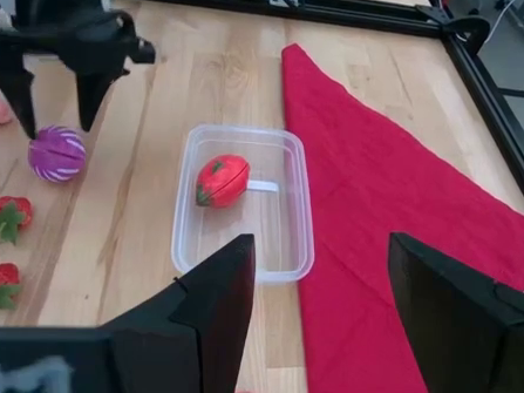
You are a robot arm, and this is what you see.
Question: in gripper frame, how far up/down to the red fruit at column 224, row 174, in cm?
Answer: You'd move 6.5 centimeters down.

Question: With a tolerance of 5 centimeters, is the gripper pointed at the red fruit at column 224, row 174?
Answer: Nope.

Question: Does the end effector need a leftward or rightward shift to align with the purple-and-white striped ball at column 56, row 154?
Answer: That's left.

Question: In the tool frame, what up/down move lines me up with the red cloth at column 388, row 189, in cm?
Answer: Move the gripper 11.0 centimeters down.

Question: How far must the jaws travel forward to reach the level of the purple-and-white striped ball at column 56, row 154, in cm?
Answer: The purple-and-white striped ball at column 56, row 154 is 25.5 centimeters ahead.

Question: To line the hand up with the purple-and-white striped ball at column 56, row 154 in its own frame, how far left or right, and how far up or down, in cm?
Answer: Shift 23.1 centimeters left and 4.5 centimeters down.

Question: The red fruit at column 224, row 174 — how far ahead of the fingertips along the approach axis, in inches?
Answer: That'd be 10.0 inches.

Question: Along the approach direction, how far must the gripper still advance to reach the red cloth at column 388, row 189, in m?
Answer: Approx. 0.329 meters.

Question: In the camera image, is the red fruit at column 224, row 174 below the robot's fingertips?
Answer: Nope.

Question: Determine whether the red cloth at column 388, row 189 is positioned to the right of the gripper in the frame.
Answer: Yep.

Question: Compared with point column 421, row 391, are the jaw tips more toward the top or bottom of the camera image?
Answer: The jaw tips are nearer the top of the camera image than point column 421, row 391.

